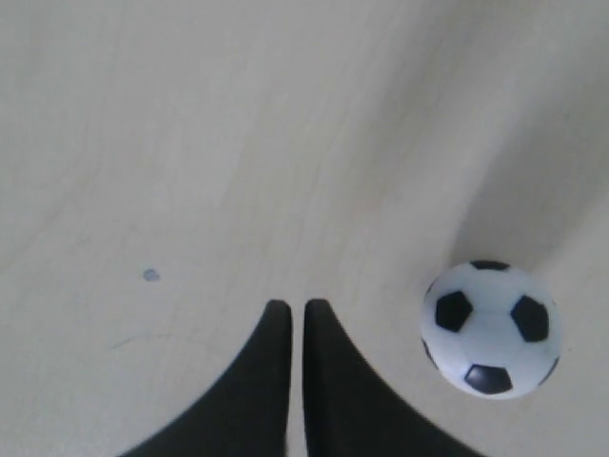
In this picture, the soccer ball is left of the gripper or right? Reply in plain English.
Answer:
To bring the tool in line with the soccer ball, nudge it right.
